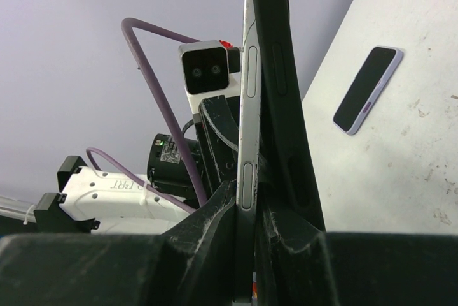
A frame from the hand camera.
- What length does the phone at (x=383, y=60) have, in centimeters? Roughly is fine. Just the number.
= 15
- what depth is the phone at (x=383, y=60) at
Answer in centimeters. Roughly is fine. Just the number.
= 44
